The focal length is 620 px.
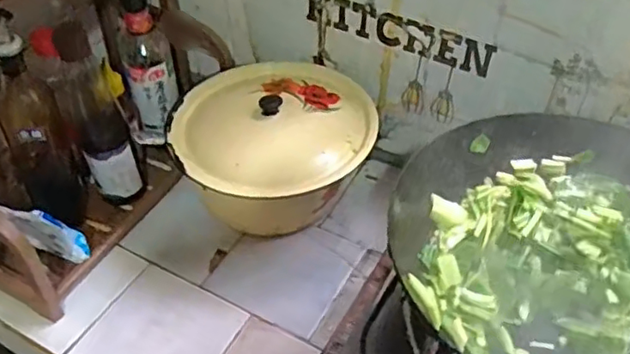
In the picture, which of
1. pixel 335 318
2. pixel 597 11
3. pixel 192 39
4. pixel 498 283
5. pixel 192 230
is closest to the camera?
pixel 498 283

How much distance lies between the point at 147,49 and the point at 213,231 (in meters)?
0.246

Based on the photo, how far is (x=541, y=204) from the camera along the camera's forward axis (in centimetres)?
59.2

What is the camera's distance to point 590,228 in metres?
0.574

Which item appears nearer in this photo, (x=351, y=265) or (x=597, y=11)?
(x=597, y=11)

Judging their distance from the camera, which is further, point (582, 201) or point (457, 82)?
point (457, 82)

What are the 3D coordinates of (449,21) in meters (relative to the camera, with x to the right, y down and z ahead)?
(0.155, -0.180, 0.714)

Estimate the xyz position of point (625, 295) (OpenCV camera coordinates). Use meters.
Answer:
(0.285, 0.108, 0.569)

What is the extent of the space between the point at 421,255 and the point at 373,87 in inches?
13.09

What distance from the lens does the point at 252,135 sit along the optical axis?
2.401 ft

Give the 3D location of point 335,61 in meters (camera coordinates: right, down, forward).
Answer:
(0.028, -0.157, 0.844)

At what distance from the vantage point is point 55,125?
2.370 feet

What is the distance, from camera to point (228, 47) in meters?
0.887

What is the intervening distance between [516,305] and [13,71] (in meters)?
0.549

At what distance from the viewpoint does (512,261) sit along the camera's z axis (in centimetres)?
56.3

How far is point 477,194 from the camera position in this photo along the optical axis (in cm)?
61.3

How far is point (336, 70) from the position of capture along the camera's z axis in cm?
82.5

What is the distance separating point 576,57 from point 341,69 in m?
0.303

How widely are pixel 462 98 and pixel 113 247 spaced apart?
1.552 ft

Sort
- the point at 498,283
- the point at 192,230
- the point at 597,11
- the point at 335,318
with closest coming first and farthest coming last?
the point at 498,283
the point at 597,11
the point at 335,318
the point at 192,230

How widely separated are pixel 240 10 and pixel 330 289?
16.21 inches

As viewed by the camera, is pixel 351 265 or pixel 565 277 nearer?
pixel 565 277

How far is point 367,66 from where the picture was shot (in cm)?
82.2
